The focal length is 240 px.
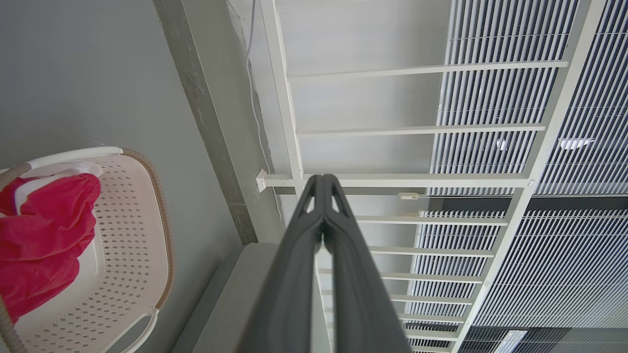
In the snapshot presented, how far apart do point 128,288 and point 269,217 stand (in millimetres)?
687

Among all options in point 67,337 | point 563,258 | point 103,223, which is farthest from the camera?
point 563,258

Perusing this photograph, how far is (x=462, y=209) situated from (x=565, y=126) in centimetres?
43.6

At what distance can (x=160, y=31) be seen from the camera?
577 millimetres

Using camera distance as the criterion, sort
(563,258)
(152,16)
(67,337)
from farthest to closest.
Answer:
(563,258), (152,16), (67,337)

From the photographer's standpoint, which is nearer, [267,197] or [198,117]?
[198,117]

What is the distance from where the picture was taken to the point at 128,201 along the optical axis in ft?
1.355

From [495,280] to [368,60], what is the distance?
3.962 ft

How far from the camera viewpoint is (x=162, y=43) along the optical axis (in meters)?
0.583

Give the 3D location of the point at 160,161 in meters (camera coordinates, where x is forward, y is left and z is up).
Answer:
(0.578, 0.373, 0.018)

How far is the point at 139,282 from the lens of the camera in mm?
427

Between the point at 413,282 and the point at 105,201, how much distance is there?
123.5 cm

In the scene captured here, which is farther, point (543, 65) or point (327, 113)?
point (327, 113)

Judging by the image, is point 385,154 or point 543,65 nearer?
point 543,65

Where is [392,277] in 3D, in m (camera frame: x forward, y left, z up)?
(1.137, -0.377, -0.522)

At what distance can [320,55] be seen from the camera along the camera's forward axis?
914 mm

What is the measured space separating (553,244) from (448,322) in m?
0.627

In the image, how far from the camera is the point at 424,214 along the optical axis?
1023 mm

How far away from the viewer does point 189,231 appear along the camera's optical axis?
672 mm

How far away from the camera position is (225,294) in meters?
0.634

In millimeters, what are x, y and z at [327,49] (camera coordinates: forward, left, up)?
(899, -55, 448)

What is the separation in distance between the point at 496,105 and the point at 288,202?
0.965 meters

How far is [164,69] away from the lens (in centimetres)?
59.4
